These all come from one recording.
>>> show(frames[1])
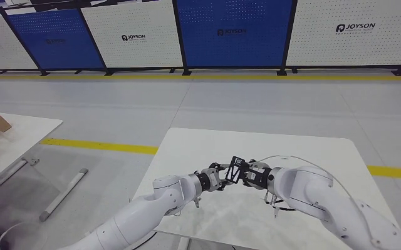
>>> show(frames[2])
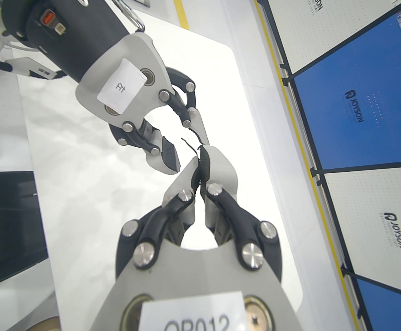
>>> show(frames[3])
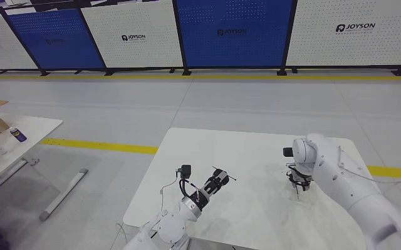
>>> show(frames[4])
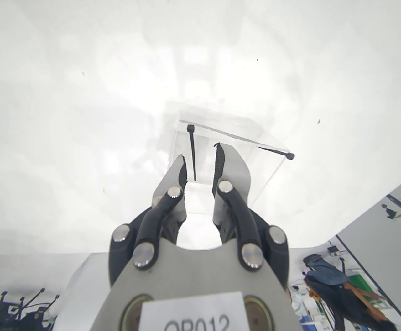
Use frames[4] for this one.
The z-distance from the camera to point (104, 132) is 13.2cm.
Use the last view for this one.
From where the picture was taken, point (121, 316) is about 4.4cm away.
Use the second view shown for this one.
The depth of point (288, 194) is 163.7cm.
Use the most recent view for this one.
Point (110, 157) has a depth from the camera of 14.9cm.
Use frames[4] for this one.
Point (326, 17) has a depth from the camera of 9.6cm.
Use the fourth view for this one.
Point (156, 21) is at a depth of 9.1cm.
